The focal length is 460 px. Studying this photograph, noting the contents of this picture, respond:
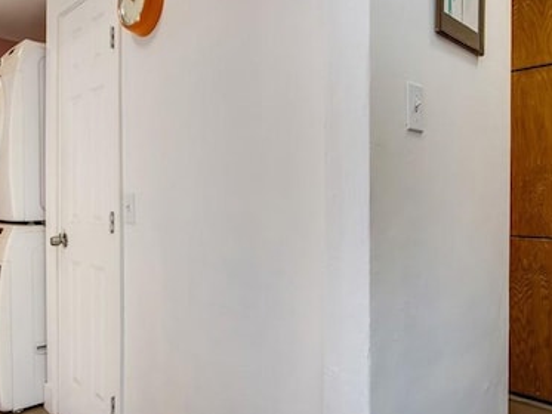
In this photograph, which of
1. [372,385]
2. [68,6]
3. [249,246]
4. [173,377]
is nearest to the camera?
[372,385]

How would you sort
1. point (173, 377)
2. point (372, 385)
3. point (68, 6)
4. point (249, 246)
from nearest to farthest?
point (372, 385) → point (249, 246) → point (173, 377) → point (68, 6)

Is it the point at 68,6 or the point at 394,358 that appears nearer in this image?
the point at 394,358

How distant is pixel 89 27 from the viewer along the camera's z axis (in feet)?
6.93

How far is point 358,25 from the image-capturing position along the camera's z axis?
0.98 m

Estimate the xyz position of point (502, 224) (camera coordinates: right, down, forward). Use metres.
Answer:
(0.77, 0.06, 1.51)

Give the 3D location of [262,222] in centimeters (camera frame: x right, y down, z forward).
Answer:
(-3, 4, 123)

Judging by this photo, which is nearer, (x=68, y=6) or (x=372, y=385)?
(x=372, y=385)

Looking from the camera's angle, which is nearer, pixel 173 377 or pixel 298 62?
pixel 298 62

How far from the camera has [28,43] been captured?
2.47 meters

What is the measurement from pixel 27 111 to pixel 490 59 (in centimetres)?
221

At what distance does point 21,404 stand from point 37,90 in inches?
63.2

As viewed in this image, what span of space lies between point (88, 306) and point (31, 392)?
75 centimetres

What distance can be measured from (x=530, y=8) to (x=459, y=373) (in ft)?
6.62

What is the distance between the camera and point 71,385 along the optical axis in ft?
7.40

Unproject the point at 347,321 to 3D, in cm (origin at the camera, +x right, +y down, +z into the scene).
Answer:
(16, 25, 101)

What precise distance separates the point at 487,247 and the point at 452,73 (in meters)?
0.57

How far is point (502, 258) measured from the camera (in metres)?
1.51

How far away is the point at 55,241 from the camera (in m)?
2.32

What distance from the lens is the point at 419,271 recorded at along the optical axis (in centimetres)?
113

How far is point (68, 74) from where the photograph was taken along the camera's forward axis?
227 cm

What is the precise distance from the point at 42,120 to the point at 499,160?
2226mm

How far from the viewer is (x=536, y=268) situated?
233 cm
